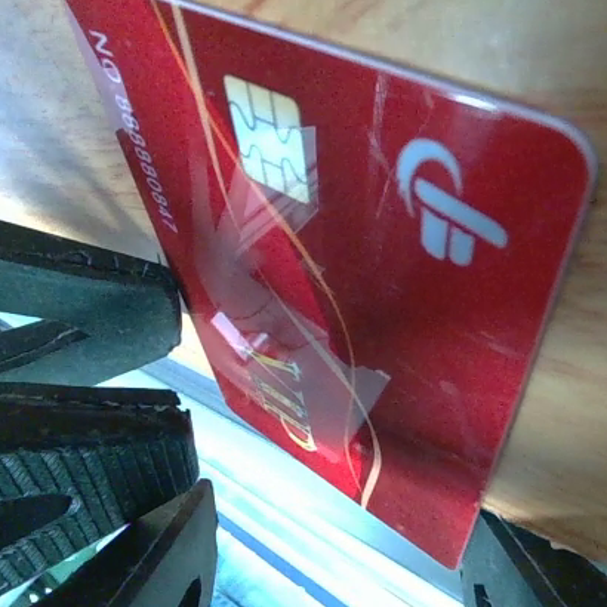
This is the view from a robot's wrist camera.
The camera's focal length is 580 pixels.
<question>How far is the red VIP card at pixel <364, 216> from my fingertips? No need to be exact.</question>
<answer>I'd put it at 6 centimetres.</answer>
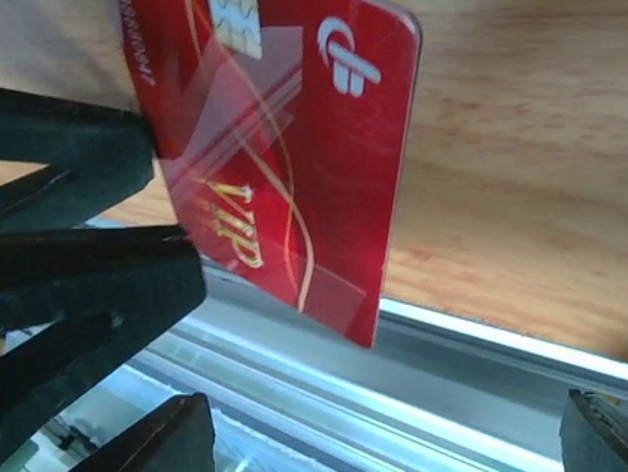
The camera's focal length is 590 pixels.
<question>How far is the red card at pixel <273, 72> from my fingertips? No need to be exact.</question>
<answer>I'd put it at 6 centimetres.</answer>
